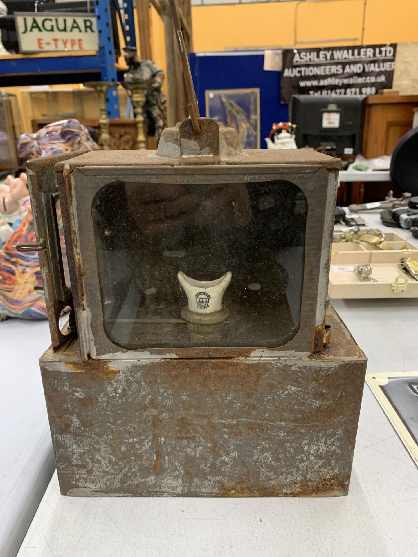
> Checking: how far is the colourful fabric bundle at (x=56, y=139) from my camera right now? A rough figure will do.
The colourful fabric bundle at (x=56, y=139) sits about 1.4 m away.
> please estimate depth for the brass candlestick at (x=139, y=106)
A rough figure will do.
About 1.8 m.
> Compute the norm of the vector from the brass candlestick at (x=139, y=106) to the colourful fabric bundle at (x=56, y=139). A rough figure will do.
Approximately 0.4 m.
